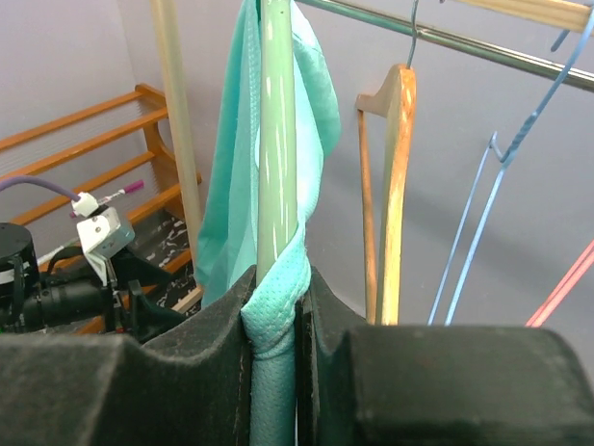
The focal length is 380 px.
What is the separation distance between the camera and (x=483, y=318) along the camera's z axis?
618 mm

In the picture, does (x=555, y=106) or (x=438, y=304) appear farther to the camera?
(x=438, y=304)

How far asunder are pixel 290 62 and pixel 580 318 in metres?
0.60

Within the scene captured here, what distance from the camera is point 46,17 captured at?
23.04 inches

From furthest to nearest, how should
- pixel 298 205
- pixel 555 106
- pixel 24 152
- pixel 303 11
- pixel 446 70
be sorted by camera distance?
pixel 24 152 > pixel 303 11 > pixel 446 70 > pixel 555 106 > pixel 298 205

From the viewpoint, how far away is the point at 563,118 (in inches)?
16.56

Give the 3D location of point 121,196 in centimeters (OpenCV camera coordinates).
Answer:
(-32.8, -4.8, 71.1)

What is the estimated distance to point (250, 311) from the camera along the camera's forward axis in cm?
9.6

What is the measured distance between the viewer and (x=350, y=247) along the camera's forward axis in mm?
697

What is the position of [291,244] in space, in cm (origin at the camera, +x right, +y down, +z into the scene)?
(-0.2, 0.6, 10.7)

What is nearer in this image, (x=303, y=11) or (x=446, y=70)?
(x=446, y=70)

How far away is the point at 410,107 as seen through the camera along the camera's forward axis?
266mm

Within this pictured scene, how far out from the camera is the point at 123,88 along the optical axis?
0.74m

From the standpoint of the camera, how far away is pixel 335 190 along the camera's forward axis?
2.128 ft

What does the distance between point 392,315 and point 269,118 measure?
178 millimetres

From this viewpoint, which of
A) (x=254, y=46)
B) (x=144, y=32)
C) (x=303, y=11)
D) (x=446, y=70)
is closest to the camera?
(x=254, y=46)

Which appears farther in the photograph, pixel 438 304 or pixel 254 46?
pixel 438 304

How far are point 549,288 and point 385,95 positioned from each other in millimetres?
407

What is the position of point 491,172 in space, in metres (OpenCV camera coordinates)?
(0.256, -0.066, 0.493)

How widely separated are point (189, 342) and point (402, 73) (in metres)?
0.26

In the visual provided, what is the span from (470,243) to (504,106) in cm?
20.6

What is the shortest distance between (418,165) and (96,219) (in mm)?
418

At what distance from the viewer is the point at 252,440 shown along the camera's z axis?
0.316 feet
